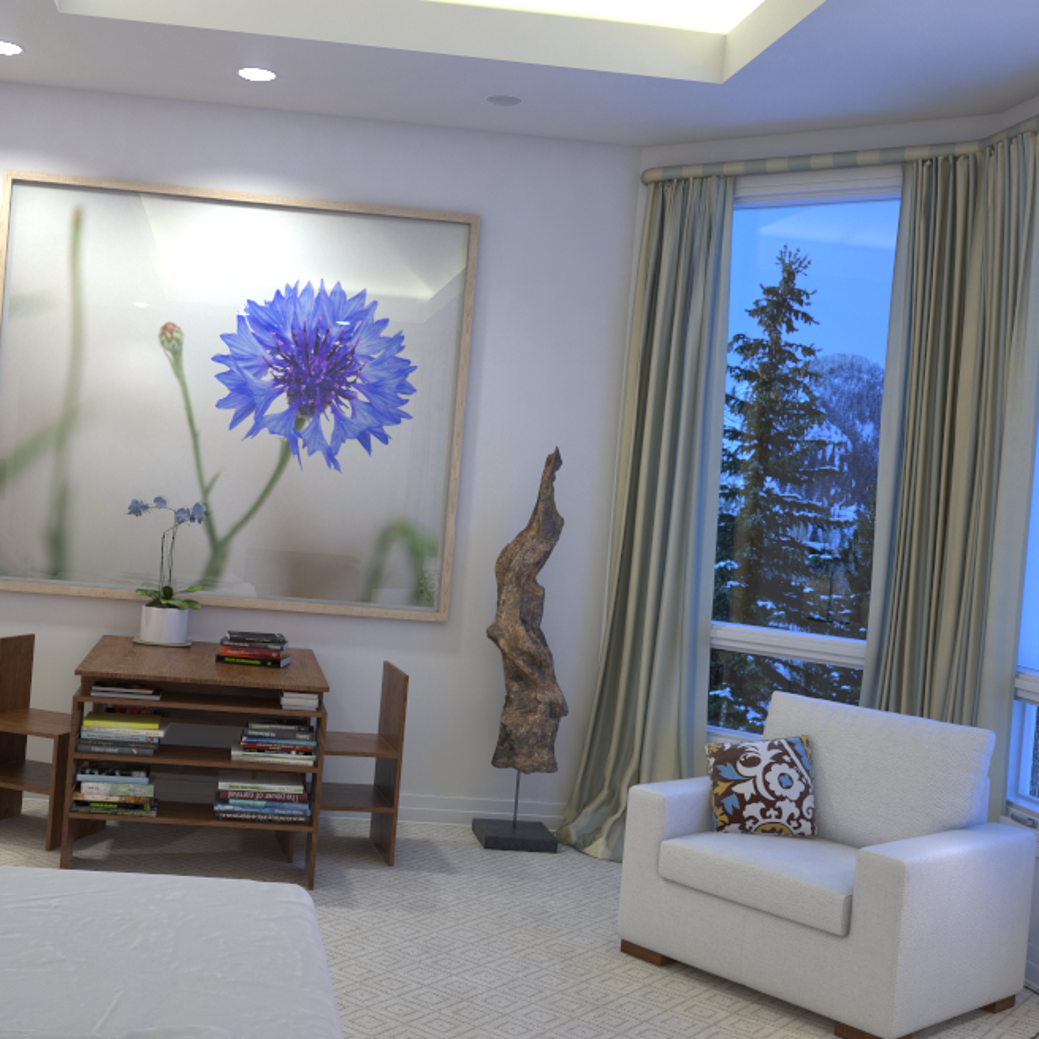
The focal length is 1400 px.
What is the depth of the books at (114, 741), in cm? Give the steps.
Edge pixels: (79, 739), (158, 745)
Real size ≈ 23.5 cm
Apparent size = √((158 - 79)² + (745 - 739)²) = 79 px
Distance = focal length × real size / apparent size = 1400 × 23.5 / 79 = 416.5 cm
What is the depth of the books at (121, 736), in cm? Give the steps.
Edge pixels: (79, 734), (161, 738)
Real size ≈ 24.4 cm
Apparent size = √((161 - 79)² + (738 - 734)²) = 82 px
Distance = focal length × real size / apparent size = 1400 × 24.4 / 82 = 416.6 cm
